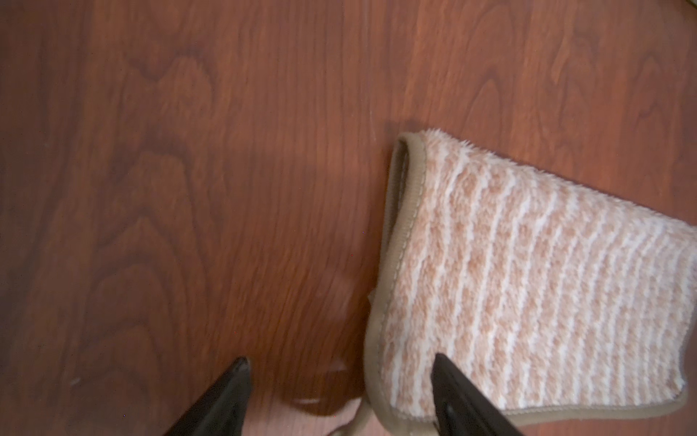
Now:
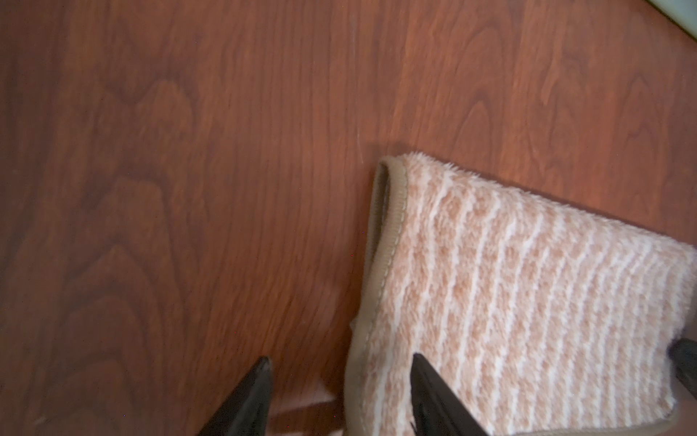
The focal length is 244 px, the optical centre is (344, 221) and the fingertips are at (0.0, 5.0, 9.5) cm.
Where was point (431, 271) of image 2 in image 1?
[447, 246]
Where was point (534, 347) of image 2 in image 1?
[546, 324]
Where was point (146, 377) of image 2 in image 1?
[172, 343]
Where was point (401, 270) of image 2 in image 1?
[419, 243]
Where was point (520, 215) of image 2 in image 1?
[534, 192]
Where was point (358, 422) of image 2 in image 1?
[377, 387]
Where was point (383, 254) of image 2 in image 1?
[402, 227]
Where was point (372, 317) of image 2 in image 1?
[390, 288]
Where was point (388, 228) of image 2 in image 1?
[407, 201]
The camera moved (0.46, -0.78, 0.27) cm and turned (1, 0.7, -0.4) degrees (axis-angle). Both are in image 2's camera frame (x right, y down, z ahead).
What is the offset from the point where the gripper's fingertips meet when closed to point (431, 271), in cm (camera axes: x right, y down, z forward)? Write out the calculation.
Same point in image 1: (447, 246)
Lens distortion: small, but non-square pixels can throw off triangulation
Estimated depth ≈ 10.3 cm
Right of the camera ≈ 3.7 cm
Down from the camera ≈ 1.9 cm
From the fingertips = (right, down, depth) - fingertips = (3.7, 1.9, 10.3) - (0.0, 5.0, 9.5) = (3.7, -3.1, 0.8) cm
If I closed now, would that point be between the fingertips? no
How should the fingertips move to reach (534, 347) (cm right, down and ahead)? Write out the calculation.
Same point in image 1: (546, 324)
Lens distortion: small, but non-square pixels can throw off triangulation
Estimated depth ≈ 12.2 cm
Right of the camera ≈ 9.6 cm
Down from the camera ≈ 5.9 cm
From the fingertips = (right, down, depth) - fingertips = (9.6, 5.9, 12.2) - (0.0, 5.0, 9.5) = (9.6, 0.9, 2.7) cm
If I closed now, would that point be between the fingertips? no
